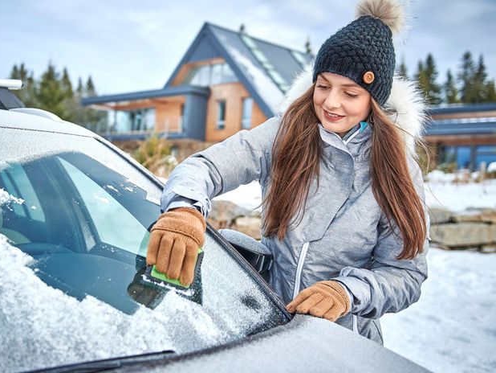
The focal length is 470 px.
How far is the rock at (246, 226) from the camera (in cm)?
543.8
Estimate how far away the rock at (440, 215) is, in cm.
644.1
